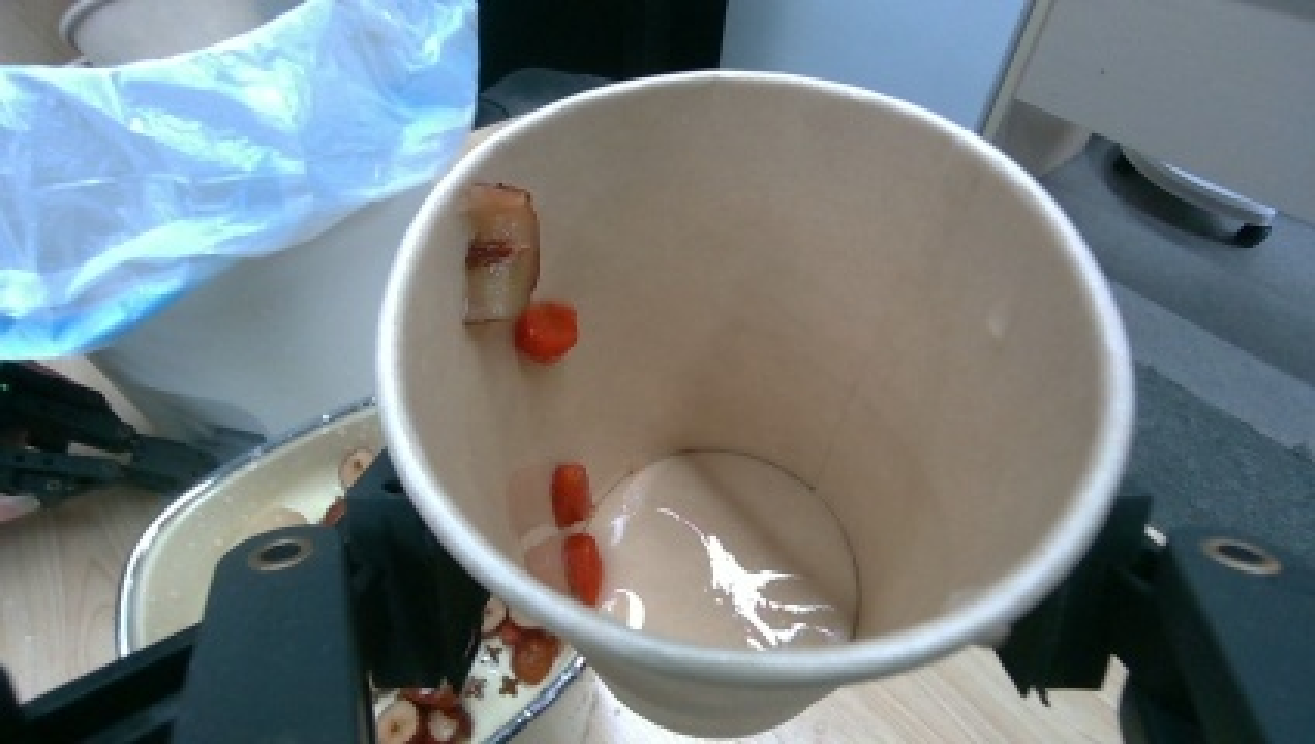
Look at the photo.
Before the grasp: does the paper cup fit within a 4 centimetres grip aperture?
(A) Yes
(B) No
B
Say the depth of the paper cup.
(A) 15.4 centimetres
(B) 29.5 centimetres
A
